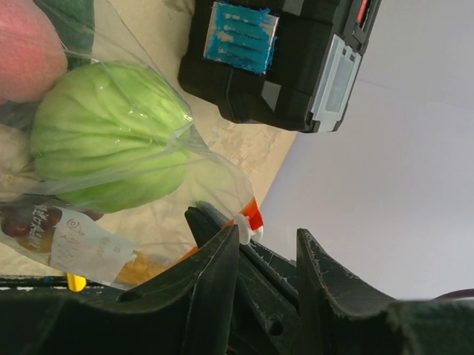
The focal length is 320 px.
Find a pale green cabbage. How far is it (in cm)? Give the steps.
Pixel: (112, 111)
Opposite edges: (105, 212), (115, 62)
Span in pixels = sqrt((115 - 105)^2 + (212 - 62)^2) = 150 px
True span ≈ 8.8 cm
Distance from the camera = focal length * true span / span in pixels = 320 * 8.8 / 150 = 18.8 cm
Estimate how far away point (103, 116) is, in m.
0.172
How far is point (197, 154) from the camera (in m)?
0.191
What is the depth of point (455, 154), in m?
0.869
